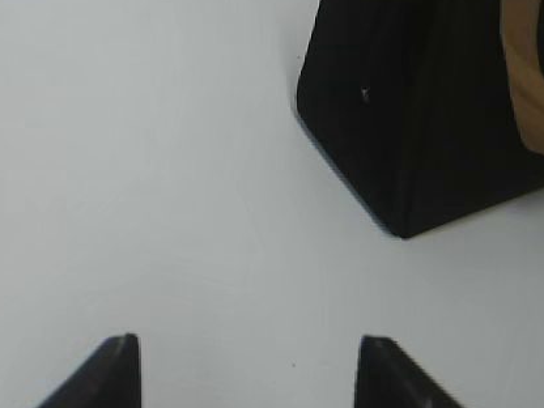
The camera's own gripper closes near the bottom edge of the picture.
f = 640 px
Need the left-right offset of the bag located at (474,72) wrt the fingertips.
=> Best guess: 4.3 inches right.
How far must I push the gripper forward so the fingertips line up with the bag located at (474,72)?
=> About 8.3 inches, forward only.
